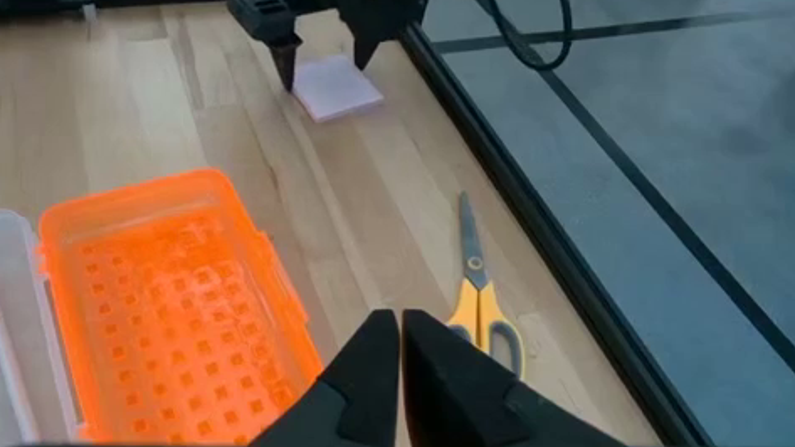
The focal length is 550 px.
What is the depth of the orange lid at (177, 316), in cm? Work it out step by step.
True size ~ 14.4 cm
Endpoints: (63, 341), (293, 291)
Apparent size = sqrt((293 - 63)**2 + (341 - 291)**2) = 235 px
Depth = focal length * true size / apparent size = 550 * 14.4 / 235 = 33.7 cm
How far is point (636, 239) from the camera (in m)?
1.847
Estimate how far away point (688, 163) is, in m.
2.126
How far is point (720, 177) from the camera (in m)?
2.109
